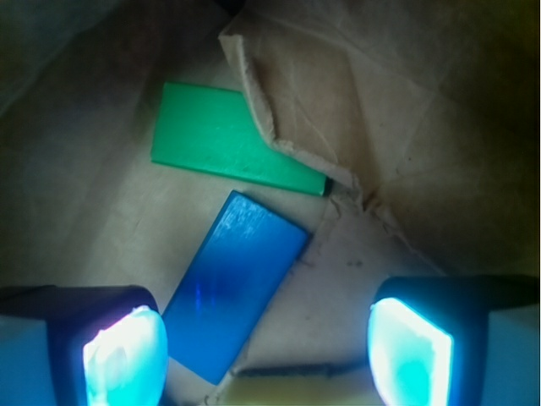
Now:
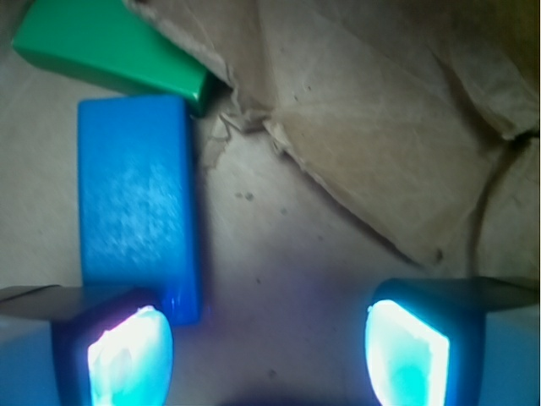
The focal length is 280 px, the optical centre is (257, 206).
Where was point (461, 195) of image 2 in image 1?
out of view
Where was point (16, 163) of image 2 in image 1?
[164, 249]
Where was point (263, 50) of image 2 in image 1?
[363, 130]
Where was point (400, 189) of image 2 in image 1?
[502, 255]
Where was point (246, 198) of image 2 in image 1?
[357, 267]
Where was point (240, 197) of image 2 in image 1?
[352, 267]
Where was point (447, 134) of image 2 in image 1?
out of view
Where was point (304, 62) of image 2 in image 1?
[403, 134]
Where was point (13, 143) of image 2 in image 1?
[159, 232]
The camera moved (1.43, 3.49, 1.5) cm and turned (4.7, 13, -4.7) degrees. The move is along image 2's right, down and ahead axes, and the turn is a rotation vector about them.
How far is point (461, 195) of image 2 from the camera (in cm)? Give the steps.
Same point in image 1: out of view, so can't triangulate
Estimated depth ≈ 8.9 cm
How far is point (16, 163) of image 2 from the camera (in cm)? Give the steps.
Same point in image 1: (164, 249)
Lens distortion: too large to triangulate
Estimated depth ≈ 8.2 cm
